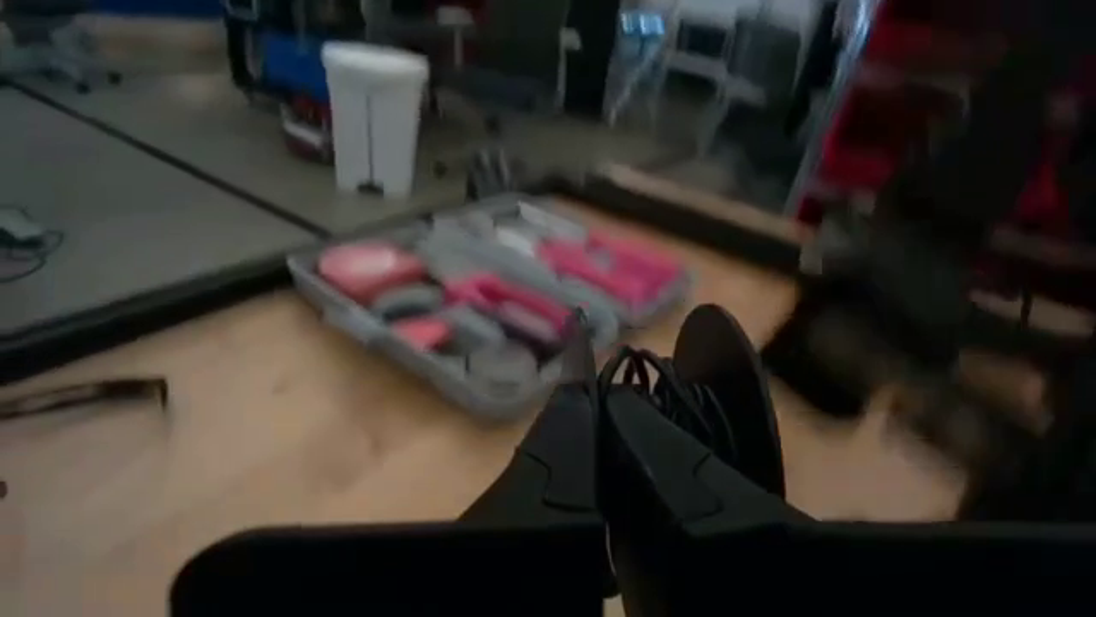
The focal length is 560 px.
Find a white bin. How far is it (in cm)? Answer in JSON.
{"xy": [379, 76], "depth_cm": 232.8}
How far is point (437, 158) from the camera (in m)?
3.102
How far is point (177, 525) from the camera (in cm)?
22.0
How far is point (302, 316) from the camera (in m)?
0.357
